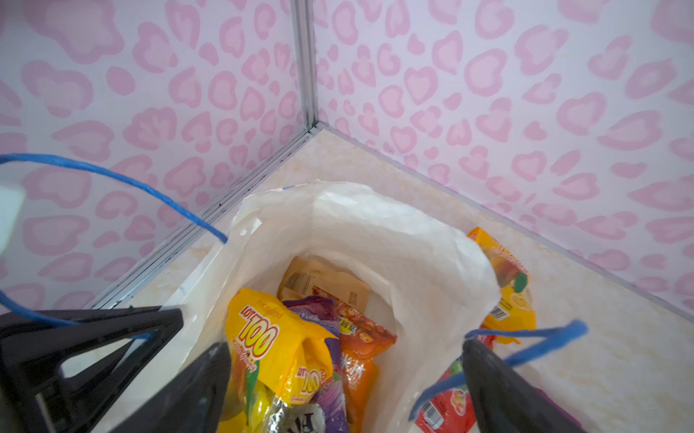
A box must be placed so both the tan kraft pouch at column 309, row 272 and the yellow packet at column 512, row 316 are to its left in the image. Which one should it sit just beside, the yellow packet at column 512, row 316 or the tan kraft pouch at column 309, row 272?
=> the yellow packet
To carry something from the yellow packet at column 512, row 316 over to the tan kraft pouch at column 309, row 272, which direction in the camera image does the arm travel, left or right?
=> left
